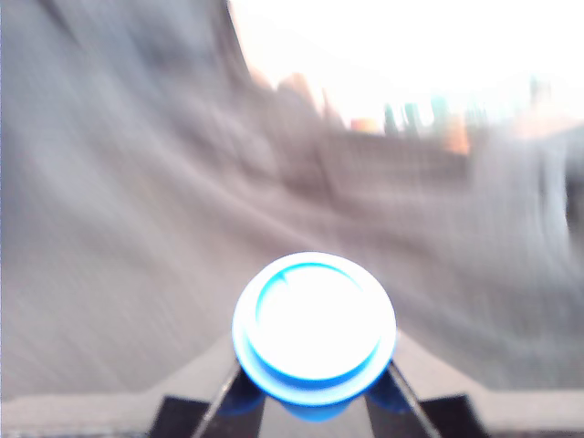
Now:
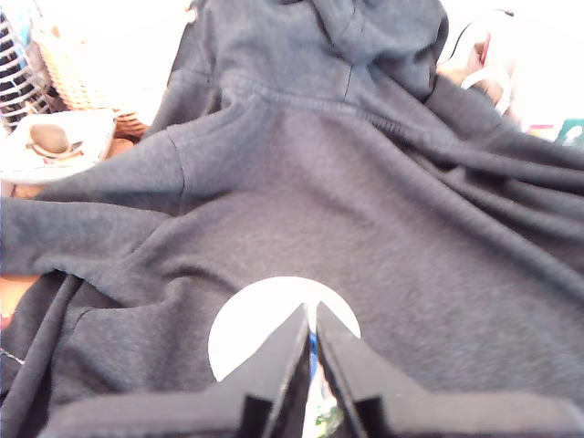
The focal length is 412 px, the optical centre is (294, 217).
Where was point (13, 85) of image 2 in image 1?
out of view
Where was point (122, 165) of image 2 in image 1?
out of view
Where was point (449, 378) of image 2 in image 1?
out of view
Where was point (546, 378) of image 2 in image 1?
out of view
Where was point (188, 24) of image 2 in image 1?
out of view
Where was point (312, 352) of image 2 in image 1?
moved
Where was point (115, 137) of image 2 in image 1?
out of view
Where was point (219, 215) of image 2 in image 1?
out of view
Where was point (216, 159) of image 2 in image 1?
out of view
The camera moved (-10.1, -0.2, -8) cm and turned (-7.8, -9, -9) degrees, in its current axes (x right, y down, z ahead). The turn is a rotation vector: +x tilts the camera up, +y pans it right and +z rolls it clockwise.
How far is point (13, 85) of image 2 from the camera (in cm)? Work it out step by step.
In image 1: out of view, so can't triangulate
Depth by eye ≈ 51.0 cm
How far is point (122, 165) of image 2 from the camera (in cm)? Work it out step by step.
In image 1: out of view, so can't triangulate
Depth by eye ≈ 39.9 cm
